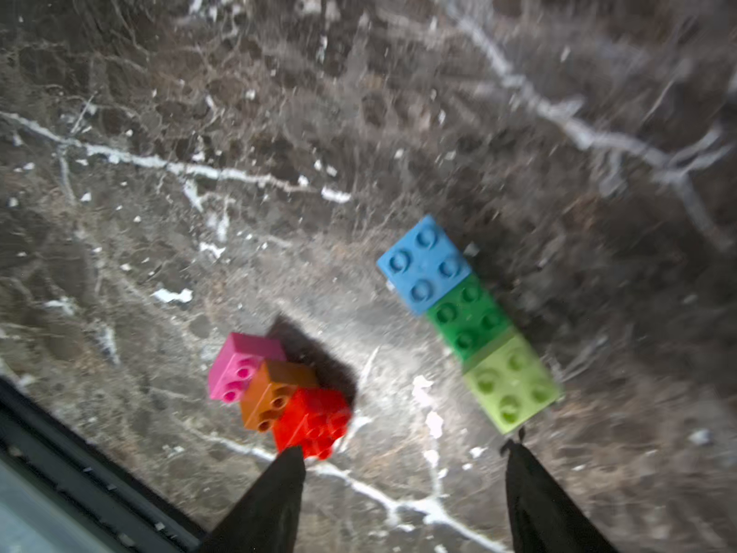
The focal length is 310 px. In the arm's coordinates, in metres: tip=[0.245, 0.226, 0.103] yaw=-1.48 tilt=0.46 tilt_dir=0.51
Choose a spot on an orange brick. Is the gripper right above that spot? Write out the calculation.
Orange brick: at (273, 397)
Spot straight below the gripper: (432, 366)
Gap right in the image ≈ -0.081 m
Gap up in the image ≈ -0.011 m
Image right, in the arm's axes = (cos(yaw), sin(yaw)) = (cos(-1.48), sin(-1.48)) = (0.091, -0.996)
Image up, in the arm's axes = (-sin(yaw), cos(yaw)) = (0.996, 0.091)
Move = gap right × image right + gap up × image up = -0.081 × (0.091, -0.996) + (-0.011) × (0.996, 0.091) = (-0.018, 0.080) m
New position = tip + move = (0.245, 0.226) + (-0.018, 0.080) = (0.227, 0.306) m
Length of the move = √((-0.018)² + 0.080²) = 0.082 m
Lined up (within 0.02 m)? 0.082 ≥ 0.02, so no
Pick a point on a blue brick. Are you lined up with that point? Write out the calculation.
Blue brick: at (424, 263)
Spot straight below the gripper: (432, 366)
Gap right in the image ≈ 0.000 m
Gap up in the image ≈ 0.056 m
Image right, in the arm's axes = (cos(yaw), sin(yaw)) = (cos(-1.48), sin(-1.48)) = (0.091, -0.996)
Image up, in the arm's axes = (-sin(yaw), cos(yaw)) = (0.996, 0.091)
Move = gap right × image right + gap up × image up = 0.000 × (0.091, -0.996) + 0.056 × (0.996, 0.091) = (0.056, 0.005) m
New position = tip + move = (0.245, 0.226) + (0.056, 0.005) = (0.301, 0.231) m
Length of the move = √(0.056² + 0.005²) = 0.056 m
Lined up (within 0.02 m)? 0.056 ≥ 0.02, so no
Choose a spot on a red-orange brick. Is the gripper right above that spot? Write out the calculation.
Red-orange brick: at (313, 420)
Spot straight below the gripper: (432, 366)
Gap right in the image ≈ -0.060 m
Gap up in the image ≈ -0.023 m
Image right, in the arm's axes = (cos(yaw), sin(yaw)) = (cos(-1.48), sin(-1.48)) = (0.091, -0.996)
Image up, in the arm's axes = (-sin(yaw), cos(yaw)) = (0.996, 0.091)
Move = gap right × image right + gap up × image up = -0.060 × (0.091, -0.996) + (-0.023) × (0.996, 0.091) = (-0.028, 0.058) m
New position = tip + move = (0.245, 0.226) + (-0.028, 0.058) = (0.217, 0.284) m
Length of the move = √((-0.028)² + 0.058²) = 0.064 m
Lined up (within 0.02 m)? 0.064 ≥ 0.02, so no
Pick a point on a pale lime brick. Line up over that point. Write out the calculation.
Pale lime brick: at (512, 383)
Spot straight below the gripper: (432, 366)
Gap right in the image ≈ 0.040 m
Gap up in the image ≈ 0.006 m, after correcting for the viewing angle (in raw pixels, the point is below the landing spot)
Image right, in the arm's axes = (cos(yaw), sin(yaw)) = (cos(-1.48), sin(-1.48)) = (0.091, -0.996)
Image up, in the arm's axes = (-sin(yaw), cos(yaw)) = (0.996, 0.091)
Move = gap right × image right + gap up × image up = 0.040 × (0.091, -0.996) + 0.006 × (0.996, 0.091) = (0.010, -0.039) m
New position = tip + move = (0.245, 0.226) + (0.010, -0.039) = (0.255, 0.187) m
Length of the move = √(0.010² + (-0.039)²) = 0.040 m
Lined up already (within 0.02 m)? 0.040 ≥ 0.02, so no
